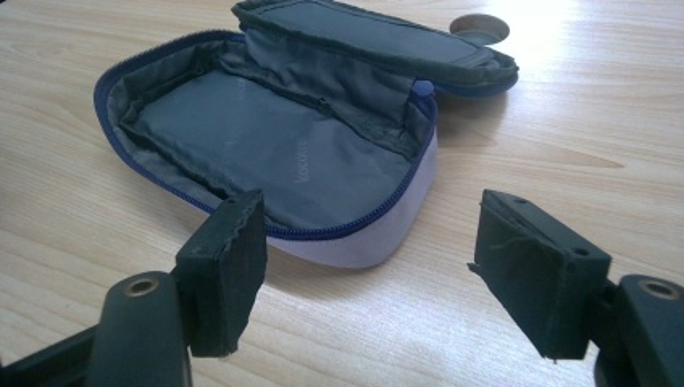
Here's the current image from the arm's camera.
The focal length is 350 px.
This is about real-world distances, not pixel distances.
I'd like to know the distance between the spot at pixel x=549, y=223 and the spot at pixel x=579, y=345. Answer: 2.5 cm
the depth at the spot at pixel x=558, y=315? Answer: 6.9 cm
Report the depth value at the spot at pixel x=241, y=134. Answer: 23.9 cm
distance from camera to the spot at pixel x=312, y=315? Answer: 17.3 cm
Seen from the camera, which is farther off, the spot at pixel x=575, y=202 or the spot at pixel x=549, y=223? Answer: the spot at pixel x=575, y=202
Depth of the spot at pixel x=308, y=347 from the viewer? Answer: 16.4 cm
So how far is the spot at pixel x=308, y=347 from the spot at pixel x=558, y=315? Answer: 12.2 cm
